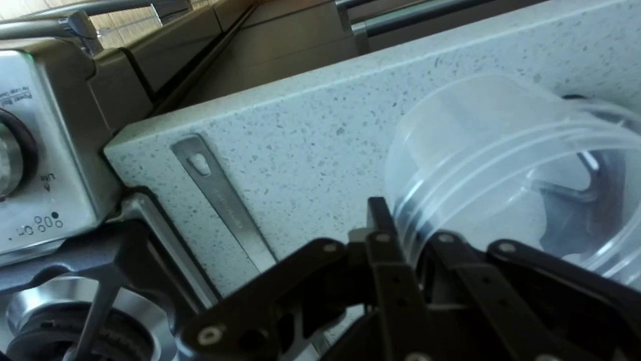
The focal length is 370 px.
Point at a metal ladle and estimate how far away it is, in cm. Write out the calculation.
Pixel: (225, 205)
Edges: (214, 210), (238, 194)
Size in pixels = sqrt((238 - 214)^2 + (210 - 194)^2) = 29 px
Actual size ≈ 2.0 cm
Distance = focal length * actual size / size in pixels = 370 * 2.0 / 29 = 25.5 cm
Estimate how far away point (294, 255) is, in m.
0.12
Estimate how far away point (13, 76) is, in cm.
20.0
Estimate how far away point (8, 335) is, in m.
0.32
